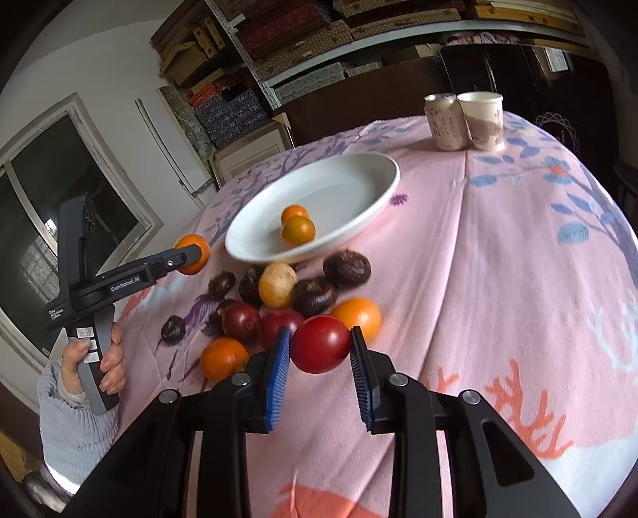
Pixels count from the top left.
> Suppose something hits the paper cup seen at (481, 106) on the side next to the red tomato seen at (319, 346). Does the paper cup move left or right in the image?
Right.
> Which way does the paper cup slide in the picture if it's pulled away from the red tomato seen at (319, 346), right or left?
Right.
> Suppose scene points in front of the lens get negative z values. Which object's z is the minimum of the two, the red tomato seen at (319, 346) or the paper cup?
The paper cup.
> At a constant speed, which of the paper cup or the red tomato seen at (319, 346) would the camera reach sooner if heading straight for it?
The red tomato.
